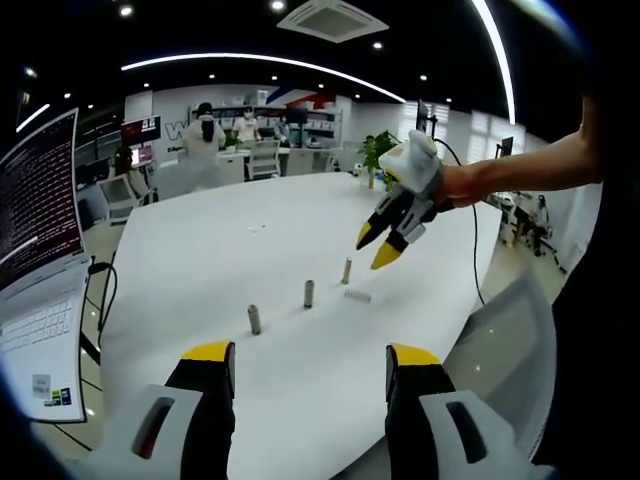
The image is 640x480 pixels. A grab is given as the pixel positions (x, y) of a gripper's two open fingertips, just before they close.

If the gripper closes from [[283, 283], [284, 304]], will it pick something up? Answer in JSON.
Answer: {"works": false, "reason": "misses"}

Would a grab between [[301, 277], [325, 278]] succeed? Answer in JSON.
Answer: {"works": false, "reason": "misses"}

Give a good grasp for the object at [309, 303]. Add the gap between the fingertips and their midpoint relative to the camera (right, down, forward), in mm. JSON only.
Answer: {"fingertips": [[295, 296], [321, 295]], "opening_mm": 45, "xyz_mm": [-10, 81, 359]}

